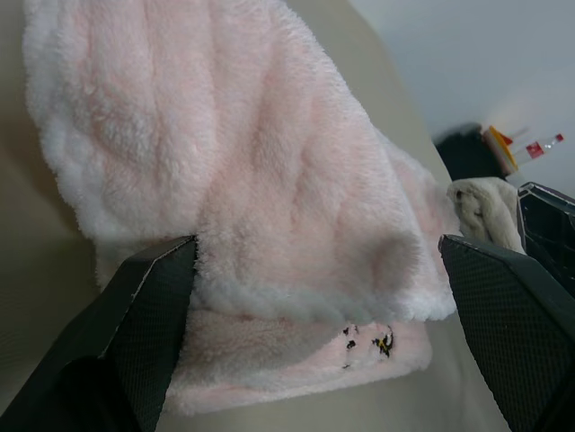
(1) Point to any towel.
Solution: 251,180
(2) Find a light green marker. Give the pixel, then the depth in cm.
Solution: I'd need a view that shows the light green marker, and this one doesn't.
(3) What's the length of the vector from the surface at 131,188 to the surface at 268,329? I need it in cm. Answer in a sentence.
Solution: Taking depth into account, the surface at 131,188 and the surface at 268,329 are 5.0 centimetres apart.
